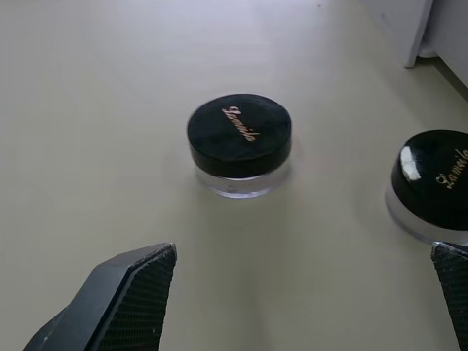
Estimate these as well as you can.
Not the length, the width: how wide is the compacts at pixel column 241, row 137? 4.9 centimeters
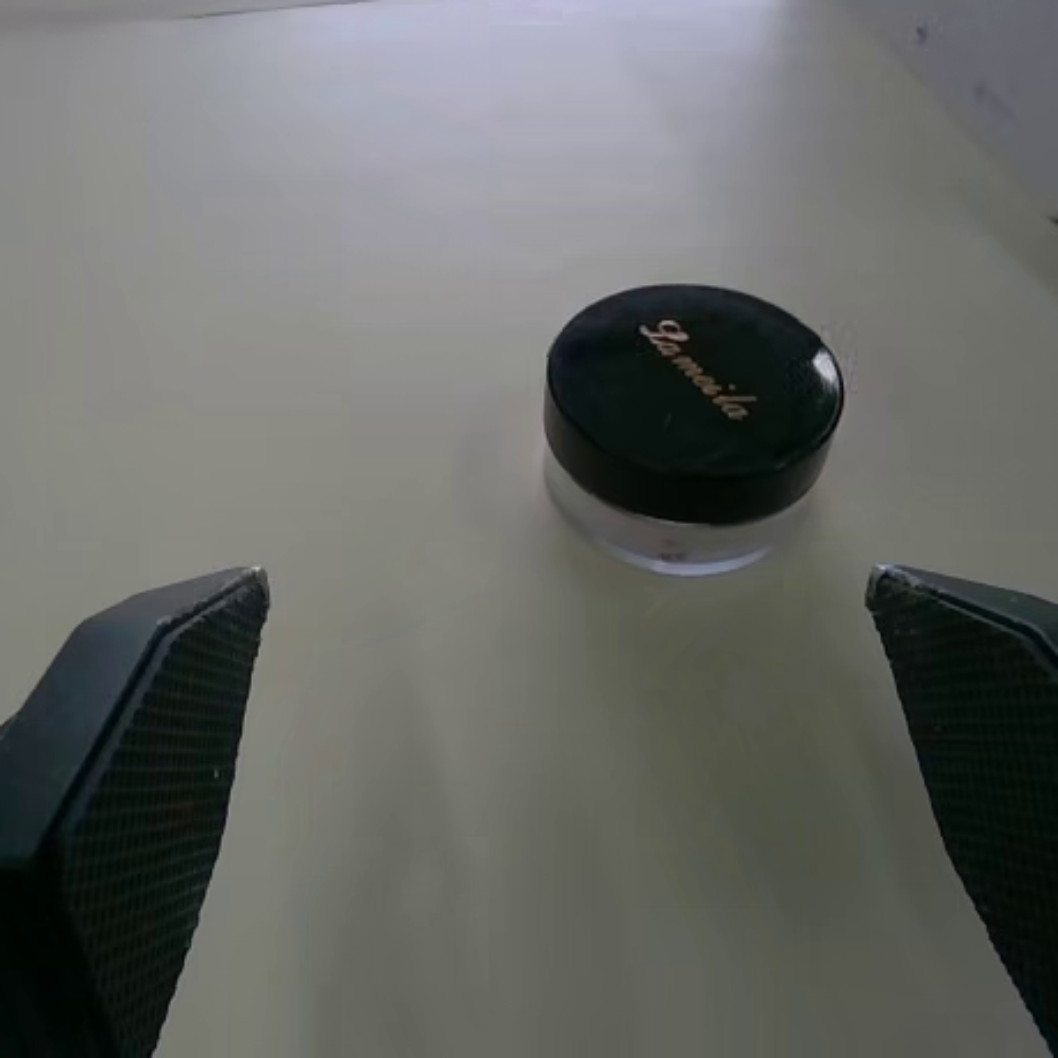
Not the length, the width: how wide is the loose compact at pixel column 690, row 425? 4.8 centimeters
